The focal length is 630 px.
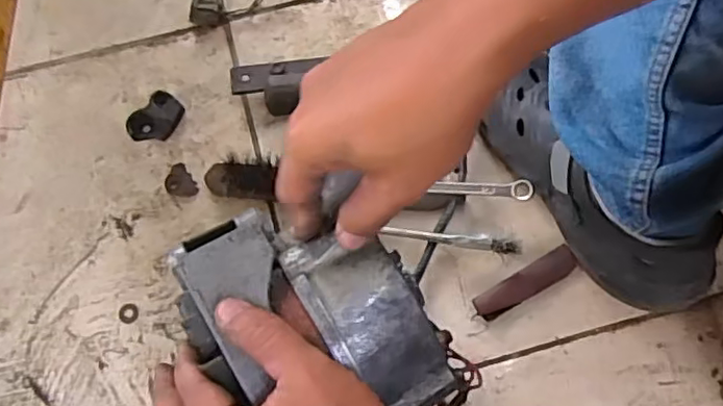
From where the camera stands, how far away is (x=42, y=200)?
1.929 feet

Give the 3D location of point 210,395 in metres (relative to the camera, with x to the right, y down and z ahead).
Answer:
(-0.075, 0.096, 0.315)

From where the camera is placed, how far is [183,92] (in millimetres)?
634

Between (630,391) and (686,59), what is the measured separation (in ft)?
0.96

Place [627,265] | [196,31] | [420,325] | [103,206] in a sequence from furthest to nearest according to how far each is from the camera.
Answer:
[196,31], [103,206], [627,265], [420,325]

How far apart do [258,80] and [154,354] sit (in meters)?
0.27

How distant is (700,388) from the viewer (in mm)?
537

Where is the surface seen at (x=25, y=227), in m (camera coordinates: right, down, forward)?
(-0.309, 0.023, 0.581)

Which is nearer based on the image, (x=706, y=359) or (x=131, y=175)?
(x=706, y=359)

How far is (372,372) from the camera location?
33.6 cm

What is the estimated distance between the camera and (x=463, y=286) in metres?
0.56

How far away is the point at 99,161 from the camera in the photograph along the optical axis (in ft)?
1.99

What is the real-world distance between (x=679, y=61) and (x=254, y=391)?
0.32 m

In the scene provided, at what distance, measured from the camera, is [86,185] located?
0.60 m

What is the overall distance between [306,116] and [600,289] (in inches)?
15.21

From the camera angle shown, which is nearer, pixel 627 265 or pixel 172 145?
pixel 627 265

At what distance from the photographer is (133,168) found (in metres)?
0.60

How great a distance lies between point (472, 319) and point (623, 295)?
0.13m

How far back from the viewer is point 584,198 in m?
0.52

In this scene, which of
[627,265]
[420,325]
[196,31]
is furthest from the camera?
[196,31]

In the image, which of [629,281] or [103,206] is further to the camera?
[103,206]

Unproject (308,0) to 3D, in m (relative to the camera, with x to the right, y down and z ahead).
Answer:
(-0.056, -0.215, 0.670)

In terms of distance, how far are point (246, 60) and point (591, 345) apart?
42.7 cm
